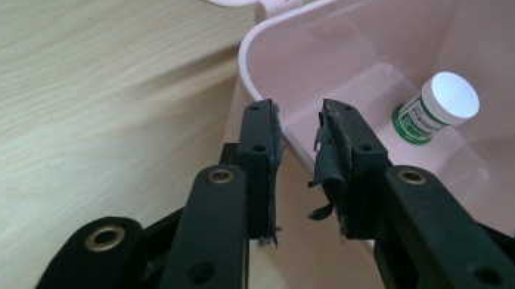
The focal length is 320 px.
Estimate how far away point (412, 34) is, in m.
0.269
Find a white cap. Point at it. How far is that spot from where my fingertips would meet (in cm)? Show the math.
Where the fingertips would meet: at (298, 133), depth ≈ 11.4 cm
White cap: at (447, 93), depth ≈ 23.5 cm
Forward = object depth − fingertip depth = 23.5 − 11.4 = 12.1 cm
Right of the fingertips ≈ 12.1 cm
Down from the fingertips ≈ -2.1 cm
Straight-line distance = √(forward² + right² + down²) = √(12.1² + 12.1² + (-2.1)²) = 17.2 cm
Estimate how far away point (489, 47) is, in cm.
24.0
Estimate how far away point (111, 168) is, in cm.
20.7
